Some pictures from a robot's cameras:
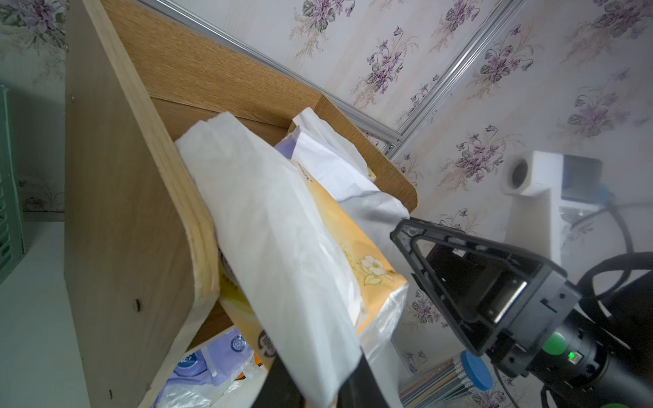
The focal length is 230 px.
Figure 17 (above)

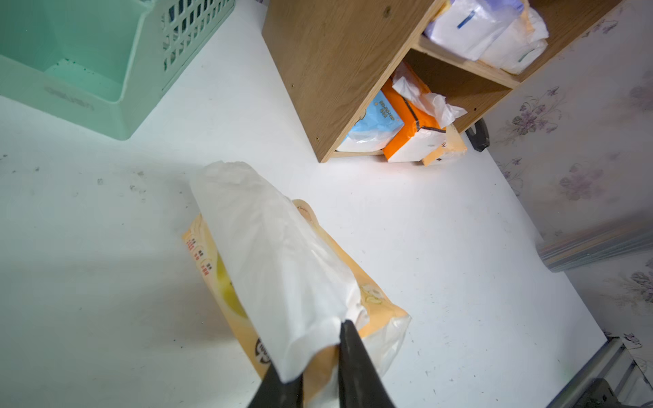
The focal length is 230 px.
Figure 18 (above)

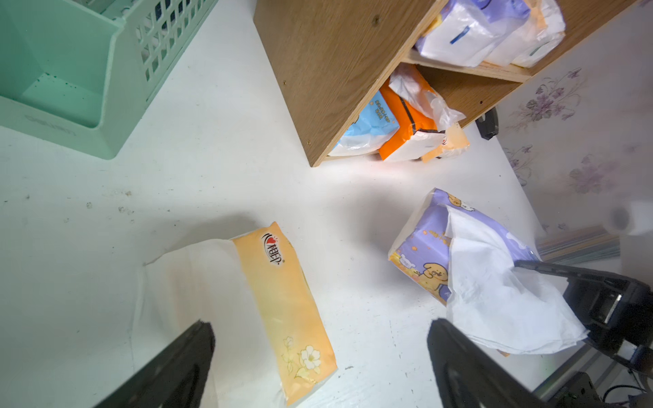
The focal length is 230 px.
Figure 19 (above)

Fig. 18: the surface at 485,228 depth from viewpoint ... 462 mm
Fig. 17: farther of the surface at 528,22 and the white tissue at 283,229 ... the surface at 528,22
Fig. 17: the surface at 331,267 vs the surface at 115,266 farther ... the surface at 115,266
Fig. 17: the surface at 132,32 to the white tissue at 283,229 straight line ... 233 mm
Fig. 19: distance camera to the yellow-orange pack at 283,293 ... 188 mm
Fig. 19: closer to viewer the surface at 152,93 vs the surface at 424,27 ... the surface at 424,27
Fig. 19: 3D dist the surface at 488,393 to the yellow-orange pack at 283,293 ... 149 mm
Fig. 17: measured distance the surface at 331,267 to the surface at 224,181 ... 56 mm
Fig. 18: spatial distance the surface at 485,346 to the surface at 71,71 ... 558 mm
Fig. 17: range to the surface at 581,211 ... 154 mm
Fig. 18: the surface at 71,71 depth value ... 216 mm
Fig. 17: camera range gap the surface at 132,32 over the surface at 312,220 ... 103 mm
